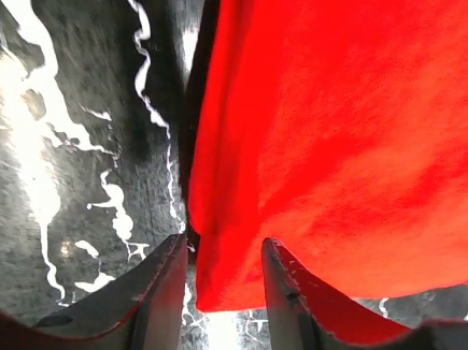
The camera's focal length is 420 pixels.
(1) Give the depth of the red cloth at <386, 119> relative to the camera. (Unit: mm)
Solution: approximately 171mm
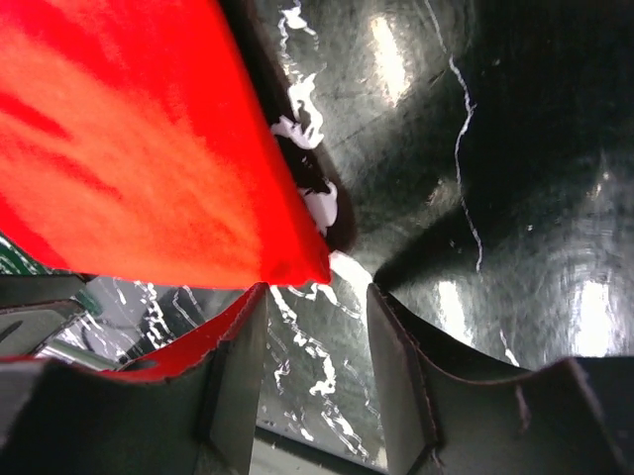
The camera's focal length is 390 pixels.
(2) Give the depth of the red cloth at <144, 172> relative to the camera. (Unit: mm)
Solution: approximately 154mm
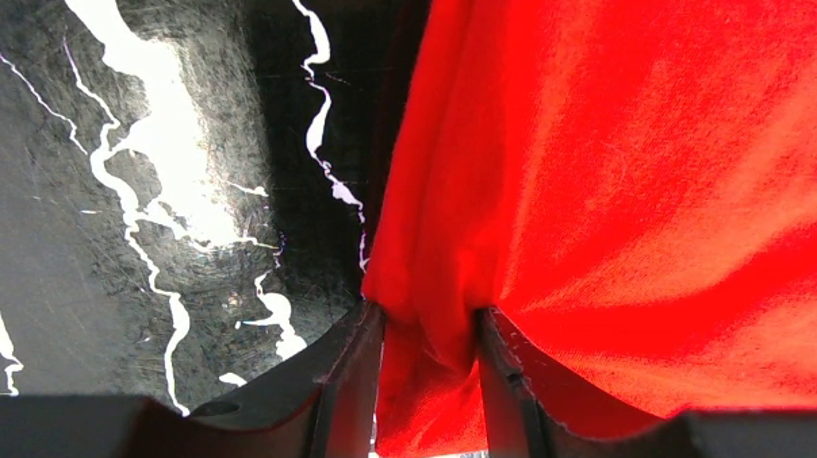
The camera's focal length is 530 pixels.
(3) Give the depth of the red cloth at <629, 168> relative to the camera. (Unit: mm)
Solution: approximately 138mm
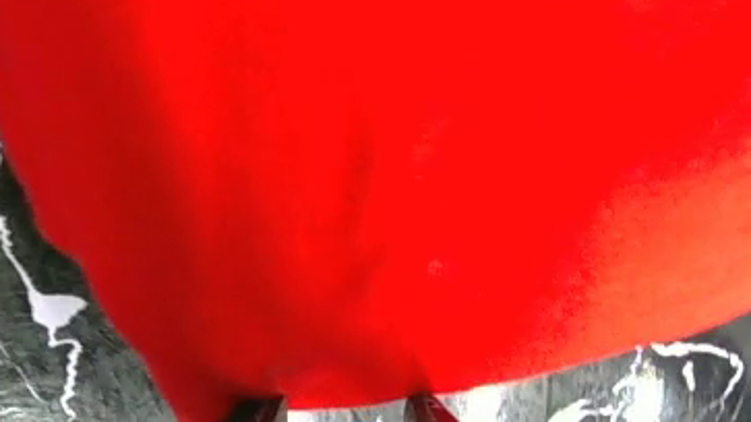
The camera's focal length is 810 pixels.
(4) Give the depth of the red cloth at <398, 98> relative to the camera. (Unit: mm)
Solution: approximately 123mm
